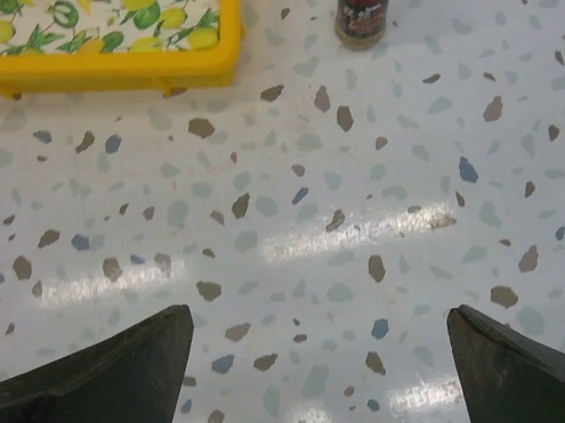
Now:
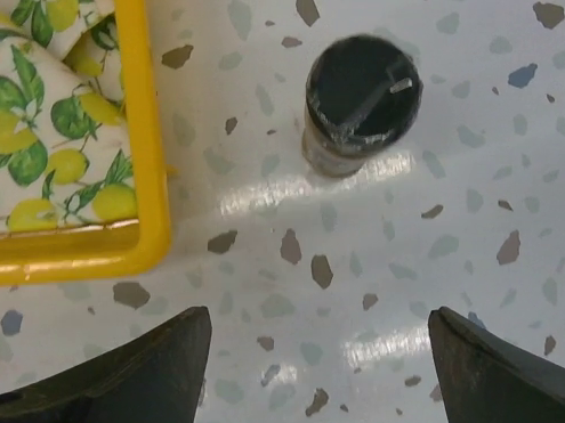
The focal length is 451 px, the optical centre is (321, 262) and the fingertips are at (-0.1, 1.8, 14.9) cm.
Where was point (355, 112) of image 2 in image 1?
out of view
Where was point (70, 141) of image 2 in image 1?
[176, 2]
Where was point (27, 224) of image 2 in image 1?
[142, 49]
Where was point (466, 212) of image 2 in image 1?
[458, 80]
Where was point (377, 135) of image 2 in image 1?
out of view
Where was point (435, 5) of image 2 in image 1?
out of view
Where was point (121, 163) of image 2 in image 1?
[209, 15]
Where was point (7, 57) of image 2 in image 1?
out of view
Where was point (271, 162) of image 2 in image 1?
[311, 39]
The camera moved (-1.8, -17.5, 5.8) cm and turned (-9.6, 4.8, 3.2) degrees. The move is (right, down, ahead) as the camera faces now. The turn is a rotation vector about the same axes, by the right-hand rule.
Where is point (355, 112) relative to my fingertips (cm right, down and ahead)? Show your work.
Match in image 1: out of view, so can't triangulate
Depth ≈ 15.6 cm
Right of the camera = (x − centre x) × depth ÷ focal length = (355 − 321) × 15.6 ÷ 451 = 1.2 cm
Down from the camera = (y − centre y) × depth ÷ focal length = (112 − 262) × 15.6 ÷ 451 = -5.2 cm
From the fingertips = (right, down, depth) − fingertips = (1.2, -5.2, 15.6) − (-0.1, 1.8, 14.9) = (1.3, -7.0, 0.7) cm
Between the fingers? no
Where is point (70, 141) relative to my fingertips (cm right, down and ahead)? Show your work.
Match in image 1: (176, 2)
Lens distortion: small
Without the rotation = (176, 2) rotated by (9.6, -4.8, -3.2) degrees = (92, -111)
Disparity in y = -111 − 141 = -252 px
Pixels from centre = -111 − 262 = -373 px
Depth = (focal length × move down − pixels from centre × move ahead) ÷ disparity = (451 × (-17.5) − (-373) × 5.8) ÷ (-252) = (-7892.5 − (-2163.4)) ÷ (-252) = -5729.1 ÷ (-252) = 22.7 cm
Right of the camera ≈ -12.8 cm
Down from the camera ≈ -6.2 cm
From the fingertips = (right, down, depth) − fingertips = (-12.8, -6.2, 22.7) − (-0.1, 1.8, 14.9) = (-12.7, -8.0, 7.8) cm
Between the fingers? no
